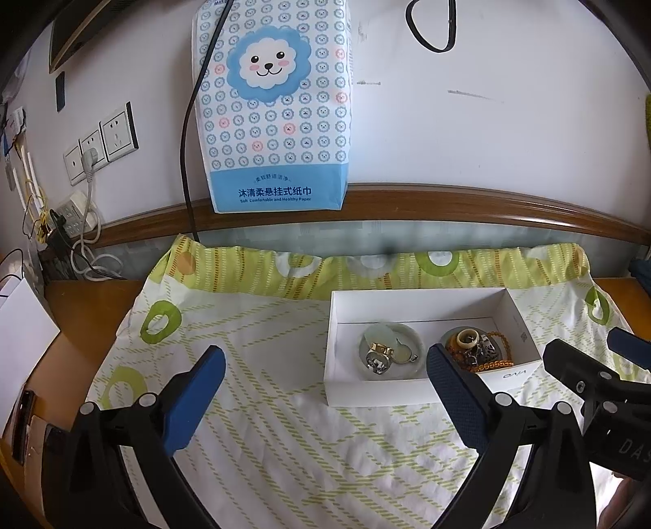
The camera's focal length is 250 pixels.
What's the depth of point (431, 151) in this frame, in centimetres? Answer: About 26.9 cm.
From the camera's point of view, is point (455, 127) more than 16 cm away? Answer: Yes.
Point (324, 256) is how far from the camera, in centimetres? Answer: About 35.2 cm.
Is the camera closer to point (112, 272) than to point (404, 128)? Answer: No.
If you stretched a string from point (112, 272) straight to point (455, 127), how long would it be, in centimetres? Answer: About 65.1 cm.
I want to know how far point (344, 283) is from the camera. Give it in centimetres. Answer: About 30.7 cm.
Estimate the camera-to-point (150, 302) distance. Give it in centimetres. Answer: About 25.3 cm.
